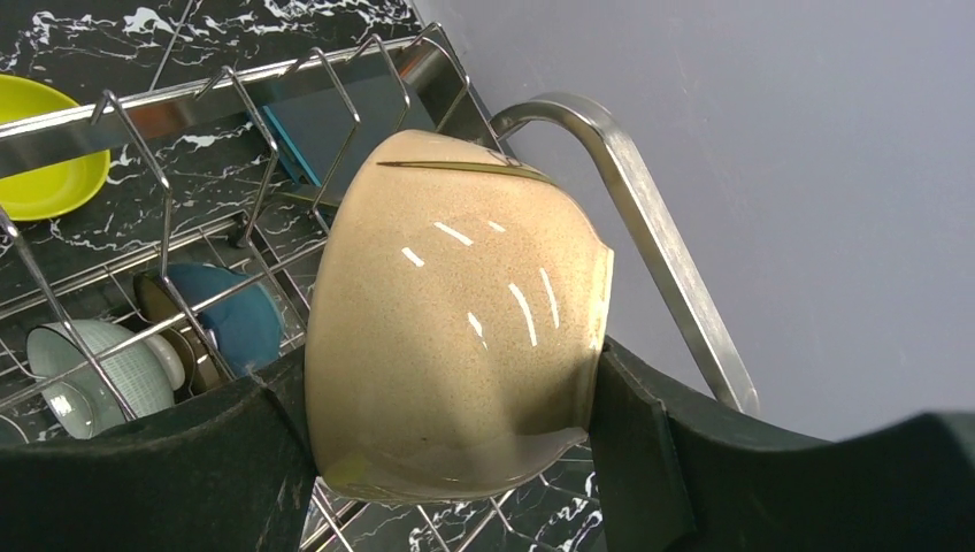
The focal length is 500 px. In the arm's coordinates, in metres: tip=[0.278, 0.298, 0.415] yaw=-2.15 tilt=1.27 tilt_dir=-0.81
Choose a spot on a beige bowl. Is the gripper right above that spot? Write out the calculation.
Beige bowl: pixel (461, 298)
Where the gripper would land: (462, 340)
Gap right in the image ≈ -0.026 m
Gap up in the image ≈ 0.000 m
Image right, in the arm's axes = (cos(yaw), sin(yaw)) = (cos(-2.15), sin(-2.15)) = (-0.547, -0.837)
Image up, in the arm's axes = (-sin(yaw), cos(yaw)) = (0.837, -0.547)
Move = gap right × image right + gap up × image up = -0.026 × (-0.547, -0.837) + 0.000 × (0.837, -0.547) = (0.014, 0.022) m
New position = tip + move = (0.278, 0.298) + (0.014, 0.022) = (0.292, 0.320) m
Length of the move = √(0.014² + 0.022²) = 0.026 m
Lined up (within 0.02 m)? 0.026 ≥ 0.02, so no
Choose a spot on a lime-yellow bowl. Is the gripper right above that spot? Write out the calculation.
Lime-yellow bowl: pixel (48, 190)
Where the gripper would land: (462, 340)
Gap right in the image ≈ -0.151 m
Gap up in the image ≈ 0.170 m
Image right, in the arm's axes = (cos(yaw), sin(yaw)) = (cos(-2.15), sin(-2.15)) = (-0.547, -0.837)
Image up, in the arm's axes = (-sin(yaw), cos(yaw)) = (0.837, -0.547)
Move = gap right × image right + gap up × image up = -0.151 × (-0.547, -0.837) + 0.170 × (0.837, -0.547) = (0.225, 0.033) m
New position = tip + move = (0.278, 0.298) + (0.225, 0.033) = (0.503, 0.331) m
Length of the move = √(0.225² + 0.033²) = 0.227 m
Lined up (within 0.02 m)? 0.227 ≥ 0.02, so no
